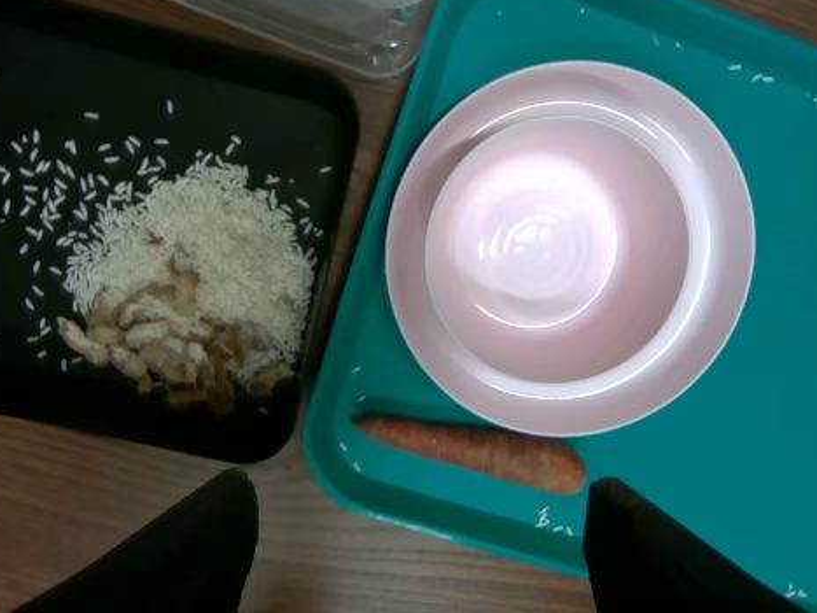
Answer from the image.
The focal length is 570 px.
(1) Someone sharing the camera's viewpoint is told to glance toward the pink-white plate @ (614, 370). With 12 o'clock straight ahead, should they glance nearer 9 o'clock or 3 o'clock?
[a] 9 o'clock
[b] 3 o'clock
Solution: b
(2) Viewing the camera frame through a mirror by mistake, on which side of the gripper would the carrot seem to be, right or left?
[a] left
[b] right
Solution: a
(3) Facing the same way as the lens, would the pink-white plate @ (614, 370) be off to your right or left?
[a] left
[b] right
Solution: b
